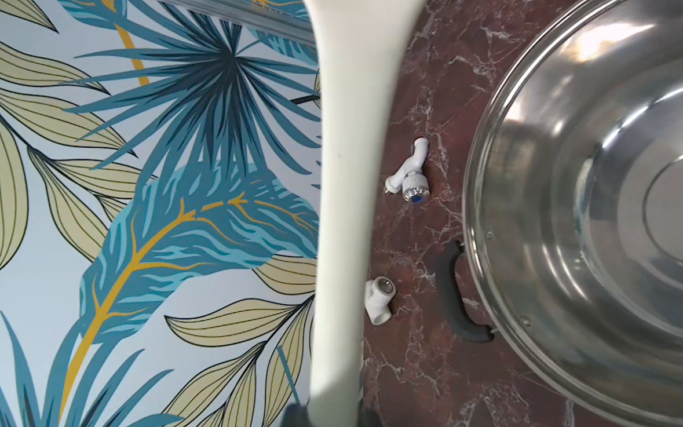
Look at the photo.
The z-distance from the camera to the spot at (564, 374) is 27.4 centimeters.
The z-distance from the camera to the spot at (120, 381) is 59.1 centimeters.
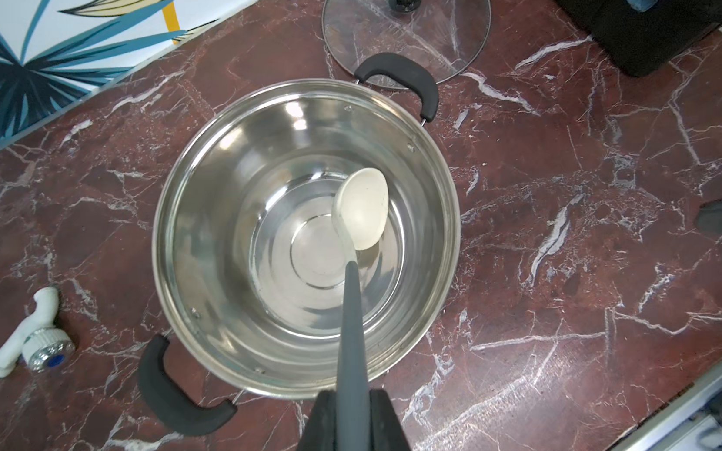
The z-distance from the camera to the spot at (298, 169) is 34.5 centimeters.
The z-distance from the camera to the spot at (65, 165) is 40.5 centimeters.
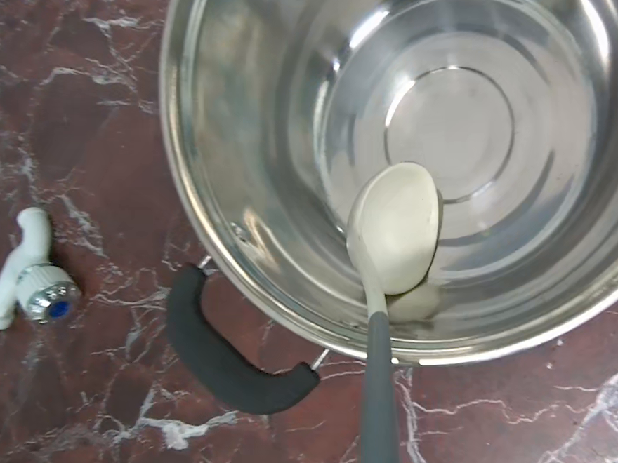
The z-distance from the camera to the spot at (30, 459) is 42.8 centimeters.
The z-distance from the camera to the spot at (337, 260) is 29.4 centimeters.
